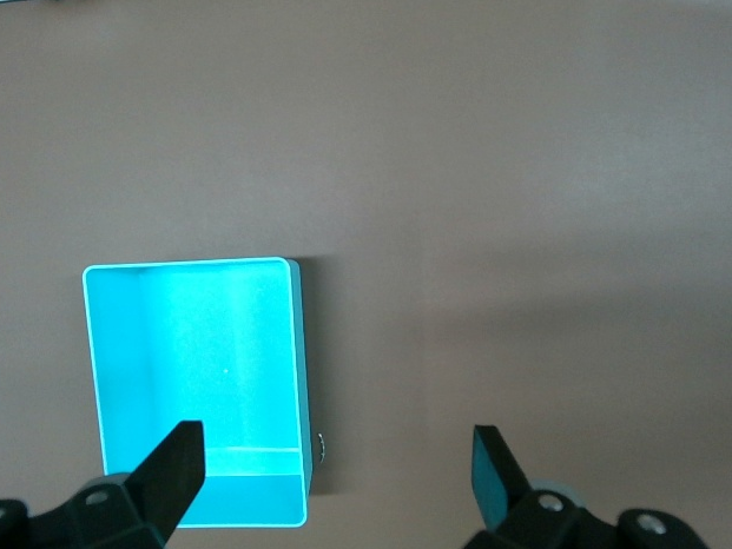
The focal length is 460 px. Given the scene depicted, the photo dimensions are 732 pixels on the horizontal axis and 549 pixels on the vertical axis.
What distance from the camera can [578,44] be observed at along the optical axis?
1.870ft

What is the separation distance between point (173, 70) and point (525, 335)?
0.579 m

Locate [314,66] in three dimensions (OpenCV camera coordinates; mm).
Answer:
(-67, -267, 587)

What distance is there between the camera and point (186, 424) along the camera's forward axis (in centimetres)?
15.6

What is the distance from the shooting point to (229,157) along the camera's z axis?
602 millimetres

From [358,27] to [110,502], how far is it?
0.603 metres

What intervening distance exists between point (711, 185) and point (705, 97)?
4.35 inches

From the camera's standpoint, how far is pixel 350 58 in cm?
58.4

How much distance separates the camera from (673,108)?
57.2 cm

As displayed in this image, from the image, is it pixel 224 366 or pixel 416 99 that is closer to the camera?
pixel 416 99

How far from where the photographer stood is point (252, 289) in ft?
2.020

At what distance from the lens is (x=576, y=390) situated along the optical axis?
24.01 inches

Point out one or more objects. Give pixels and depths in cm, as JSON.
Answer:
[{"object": "bin", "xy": [196, 385], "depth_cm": 63.1}]

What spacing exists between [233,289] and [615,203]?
51.4 centimetres

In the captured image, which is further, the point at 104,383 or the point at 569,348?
the point at 569,348

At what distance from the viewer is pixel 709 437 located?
60.8 centimetres

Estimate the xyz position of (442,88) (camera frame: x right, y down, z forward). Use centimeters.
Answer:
(9.8, -23.7, 58.2)
